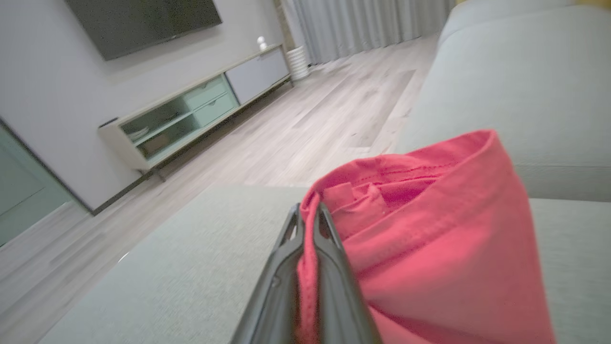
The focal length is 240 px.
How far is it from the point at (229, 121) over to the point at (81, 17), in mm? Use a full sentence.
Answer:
The point at (229, 121) and the point at (81, 17) sit about 1349 millimeters from each other.
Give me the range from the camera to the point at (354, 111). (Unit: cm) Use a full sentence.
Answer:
Along the camera's viewing axis, the point at (354, 111) is 161.6 centimeters out.
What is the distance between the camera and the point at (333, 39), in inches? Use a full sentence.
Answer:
The distance from the camera to the point at (333, 39) is 130.6 inches.
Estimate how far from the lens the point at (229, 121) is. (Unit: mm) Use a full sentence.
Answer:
From the lens, the point at (229, 121) is about 2573 millimeters away.
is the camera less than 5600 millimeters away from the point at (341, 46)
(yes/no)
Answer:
yes
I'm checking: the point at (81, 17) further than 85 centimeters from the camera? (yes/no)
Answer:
yes
